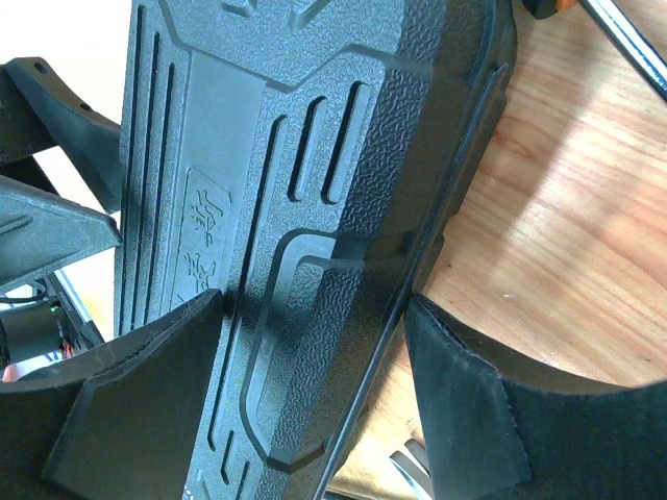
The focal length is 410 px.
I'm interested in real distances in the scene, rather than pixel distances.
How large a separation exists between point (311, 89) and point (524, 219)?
87 millimetres

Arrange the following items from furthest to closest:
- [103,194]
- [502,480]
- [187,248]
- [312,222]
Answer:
[103,194], [187,248], [312,222], [502,480]

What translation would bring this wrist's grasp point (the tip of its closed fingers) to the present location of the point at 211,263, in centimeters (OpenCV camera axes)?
(-3.8, -1.4, 0.0)

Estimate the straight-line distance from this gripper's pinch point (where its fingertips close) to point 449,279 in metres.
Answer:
0.06

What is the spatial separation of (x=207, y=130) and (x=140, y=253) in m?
0.08

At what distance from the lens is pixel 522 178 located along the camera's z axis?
0.14 meters

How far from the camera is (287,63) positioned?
109 mm

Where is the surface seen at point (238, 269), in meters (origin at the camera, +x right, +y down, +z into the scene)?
(-0.031, 0.008, 0.138)

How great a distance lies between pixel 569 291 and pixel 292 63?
0.11 m

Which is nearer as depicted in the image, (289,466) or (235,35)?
(235,35)

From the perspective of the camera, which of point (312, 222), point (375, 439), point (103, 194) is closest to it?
point (312, 222)

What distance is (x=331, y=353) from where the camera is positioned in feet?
0.40

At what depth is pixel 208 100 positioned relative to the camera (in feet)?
0.44

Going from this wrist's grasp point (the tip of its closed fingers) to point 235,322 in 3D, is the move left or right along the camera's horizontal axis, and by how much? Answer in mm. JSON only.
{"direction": "left", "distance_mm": 28}

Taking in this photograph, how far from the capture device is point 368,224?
0.351ft

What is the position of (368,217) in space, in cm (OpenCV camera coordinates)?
(1.0, -0.8, 10.6)

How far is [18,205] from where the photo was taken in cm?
16.4

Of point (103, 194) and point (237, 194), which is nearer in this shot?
point (237, 194)

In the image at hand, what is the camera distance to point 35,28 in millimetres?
397

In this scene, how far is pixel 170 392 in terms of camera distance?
0.328 ft

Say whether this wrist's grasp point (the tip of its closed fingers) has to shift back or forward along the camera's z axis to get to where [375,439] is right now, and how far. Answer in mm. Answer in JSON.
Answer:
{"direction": "forward", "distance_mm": 52}

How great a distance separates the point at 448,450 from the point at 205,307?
0.08 metres

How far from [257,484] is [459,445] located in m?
0.10

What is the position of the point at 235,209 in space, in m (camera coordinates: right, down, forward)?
(-0.032, -0.012, 0.134)

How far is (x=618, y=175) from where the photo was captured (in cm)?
12.1
